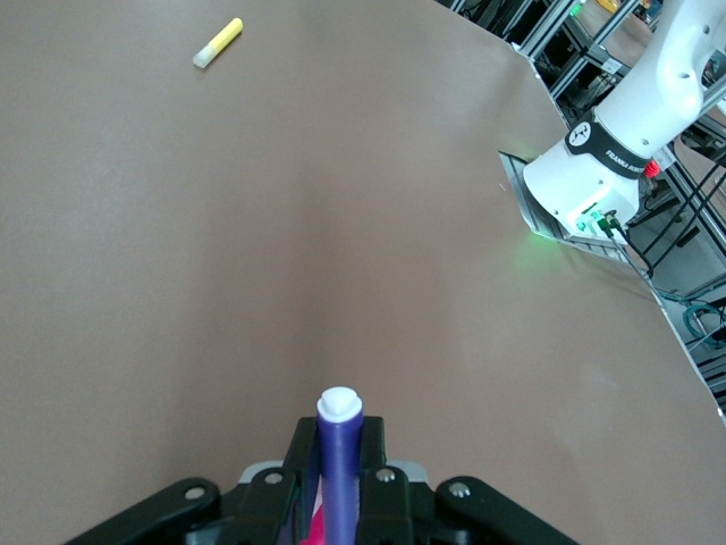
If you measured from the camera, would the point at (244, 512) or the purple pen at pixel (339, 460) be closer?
the point at (244, 512)

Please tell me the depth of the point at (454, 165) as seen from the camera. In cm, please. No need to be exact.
69 cm

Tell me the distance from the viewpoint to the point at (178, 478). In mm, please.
279 mm

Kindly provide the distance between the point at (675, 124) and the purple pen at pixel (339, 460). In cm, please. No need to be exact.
68 cm

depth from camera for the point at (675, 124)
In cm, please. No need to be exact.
60 cm

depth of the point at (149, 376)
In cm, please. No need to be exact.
31 cm

